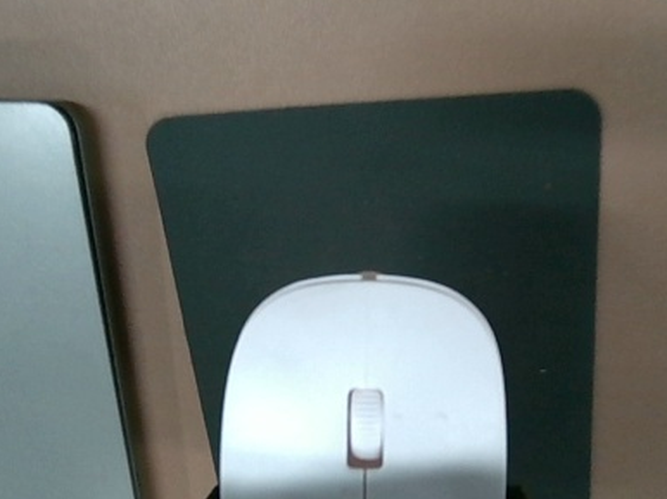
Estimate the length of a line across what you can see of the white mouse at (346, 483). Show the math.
True size ≈ 5.5 cm
Opposite edges: (220, 483), (505, 483)
Apparent size = 505 - 220 = 285 px
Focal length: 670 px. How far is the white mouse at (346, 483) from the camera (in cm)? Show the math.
Distance = focal length * true size / apparent size = 670 * 5.5 / 285 = 12.9 cm
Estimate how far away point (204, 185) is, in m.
0.247
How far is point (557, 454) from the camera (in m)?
0.278
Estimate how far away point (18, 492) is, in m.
0.298
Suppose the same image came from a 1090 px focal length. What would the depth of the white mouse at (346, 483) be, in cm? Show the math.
Distance = focal length * true size / apparent size = 1090 * 5.5 / 285 = 21.0 cm
